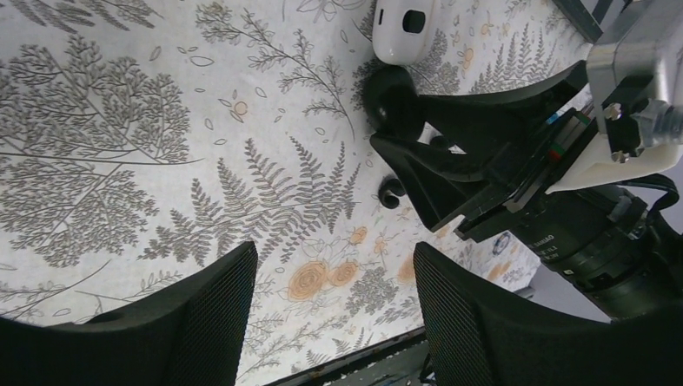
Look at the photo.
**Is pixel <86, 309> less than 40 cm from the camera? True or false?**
True.

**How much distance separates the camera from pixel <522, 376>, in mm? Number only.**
61

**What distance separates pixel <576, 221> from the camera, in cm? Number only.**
19.0

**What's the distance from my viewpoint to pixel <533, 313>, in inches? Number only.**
2.9

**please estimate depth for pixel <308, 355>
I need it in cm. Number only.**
35.9

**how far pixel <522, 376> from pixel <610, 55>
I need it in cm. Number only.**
11.8

